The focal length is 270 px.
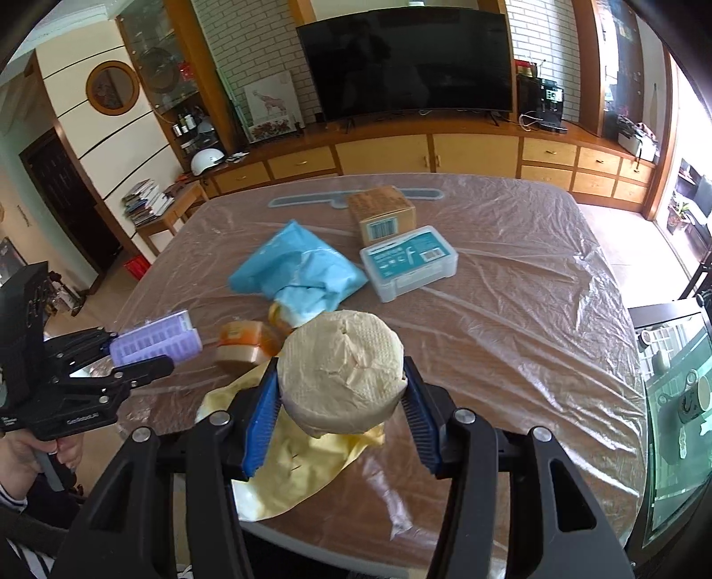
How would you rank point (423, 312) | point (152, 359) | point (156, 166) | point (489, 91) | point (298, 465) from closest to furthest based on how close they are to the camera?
point (298, 465)
point (152, 359)
point (423, 312)
point (489, 91)
point (156, 166)

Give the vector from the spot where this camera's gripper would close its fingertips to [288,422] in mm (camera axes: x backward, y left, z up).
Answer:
(-17, 33, -33)

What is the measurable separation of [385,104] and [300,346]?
175.2 cm

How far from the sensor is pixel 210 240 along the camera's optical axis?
0.399 m

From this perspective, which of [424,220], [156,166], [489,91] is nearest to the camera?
[424,220]

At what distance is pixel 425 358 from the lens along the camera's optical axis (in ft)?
0.670

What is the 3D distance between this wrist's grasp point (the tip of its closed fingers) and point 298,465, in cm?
6.9

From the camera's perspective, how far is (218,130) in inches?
63.80

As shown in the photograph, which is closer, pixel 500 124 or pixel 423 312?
pixel 423 312

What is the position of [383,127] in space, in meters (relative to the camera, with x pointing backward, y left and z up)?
(-1.392, -0.240, 1.038)

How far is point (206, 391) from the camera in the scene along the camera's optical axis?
228 mm

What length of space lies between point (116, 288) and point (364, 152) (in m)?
2.603

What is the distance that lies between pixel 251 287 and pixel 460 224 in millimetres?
237

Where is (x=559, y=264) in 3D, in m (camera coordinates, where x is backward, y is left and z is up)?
(-0.223, -0.229, 0.038)

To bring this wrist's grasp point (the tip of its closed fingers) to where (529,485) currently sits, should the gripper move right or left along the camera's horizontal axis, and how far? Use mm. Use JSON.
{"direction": "right", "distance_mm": 51}

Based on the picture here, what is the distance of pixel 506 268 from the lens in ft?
0.777

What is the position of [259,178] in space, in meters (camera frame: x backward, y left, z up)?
(-1.683, 0.570, 0.837)

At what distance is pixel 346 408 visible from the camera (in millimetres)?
92

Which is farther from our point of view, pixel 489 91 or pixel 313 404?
pixel 489 91

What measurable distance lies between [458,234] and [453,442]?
259 millimetres

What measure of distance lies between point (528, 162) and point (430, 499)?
184.9cm

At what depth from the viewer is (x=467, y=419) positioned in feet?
0.239

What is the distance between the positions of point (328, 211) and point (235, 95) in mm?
2052

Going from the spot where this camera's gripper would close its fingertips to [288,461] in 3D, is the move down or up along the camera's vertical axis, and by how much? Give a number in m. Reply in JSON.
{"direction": "down", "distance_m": 0.059}

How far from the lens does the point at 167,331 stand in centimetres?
18.5

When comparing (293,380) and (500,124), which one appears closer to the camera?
(293,380)

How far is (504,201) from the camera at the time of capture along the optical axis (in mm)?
302
